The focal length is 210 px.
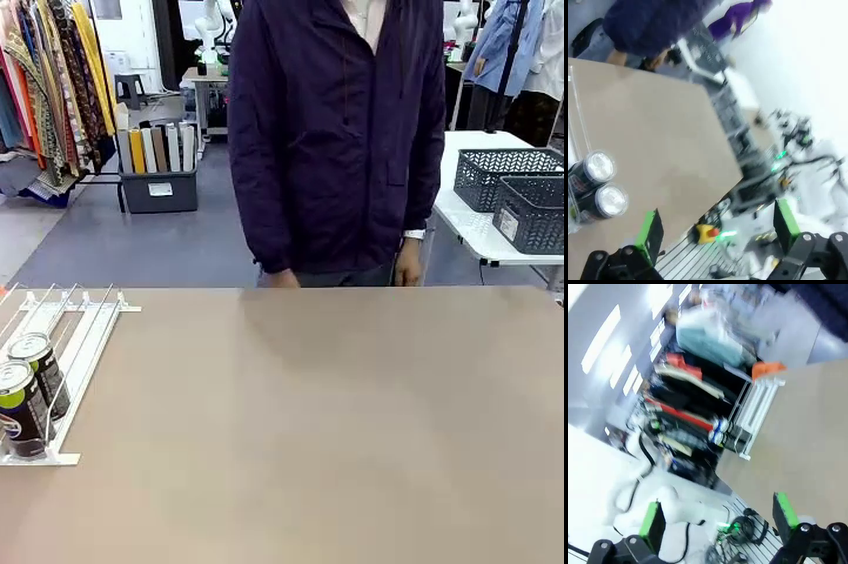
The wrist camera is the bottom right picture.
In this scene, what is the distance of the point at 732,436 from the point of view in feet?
2.93

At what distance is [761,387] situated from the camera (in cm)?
103.8

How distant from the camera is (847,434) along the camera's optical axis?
0.47 m

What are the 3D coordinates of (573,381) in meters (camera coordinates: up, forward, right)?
(0.631, 2.667, -2.000)

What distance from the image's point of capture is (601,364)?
3.10 m

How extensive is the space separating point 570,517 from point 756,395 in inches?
55.23

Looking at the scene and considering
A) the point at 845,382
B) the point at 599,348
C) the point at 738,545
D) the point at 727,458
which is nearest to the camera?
the point at 845,382

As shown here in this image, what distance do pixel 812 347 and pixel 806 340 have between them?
0.956 feet

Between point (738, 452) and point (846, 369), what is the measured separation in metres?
0.55

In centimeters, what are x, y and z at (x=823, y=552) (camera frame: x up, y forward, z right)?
(-6.8, 8.5, 6.0)

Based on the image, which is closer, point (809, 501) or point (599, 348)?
point (809, 501)

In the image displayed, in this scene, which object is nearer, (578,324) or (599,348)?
(578,324)

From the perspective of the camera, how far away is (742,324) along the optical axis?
3293mm

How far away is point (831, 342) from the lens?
1.92m

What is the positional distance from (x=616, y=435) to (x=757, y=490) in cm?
420.5

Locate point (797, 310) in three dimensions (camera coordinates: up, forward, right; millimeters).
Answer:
(2033, 3117, 1544)

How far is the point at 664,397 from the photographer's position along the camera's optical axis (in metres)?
1.81

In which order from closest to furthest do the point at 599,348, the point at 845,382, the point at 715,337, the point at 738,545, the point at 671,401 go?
the point at 845,382, the point at 738,545, the point at 671,401, the point at 715,337, the point at 599,348

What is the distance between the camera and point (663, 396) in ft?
5.93

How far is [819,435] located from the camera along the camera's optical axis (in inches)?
22.14

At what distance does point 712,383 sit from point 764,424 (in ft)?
4.14

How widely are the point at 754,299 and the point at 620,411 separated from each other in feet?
14.59
